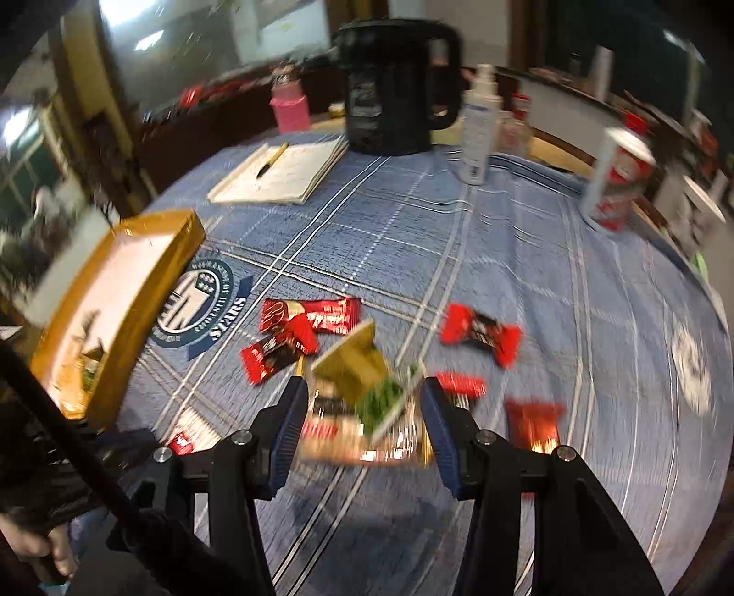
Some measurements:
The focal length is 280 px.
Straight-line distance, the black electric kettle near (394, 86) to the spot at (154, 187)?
Around 1.307 m.
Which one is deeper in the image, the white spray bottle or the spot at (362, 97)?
The spot at (362, 97).
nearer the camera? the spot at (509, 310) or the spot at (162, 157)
The spot at (509, 310).
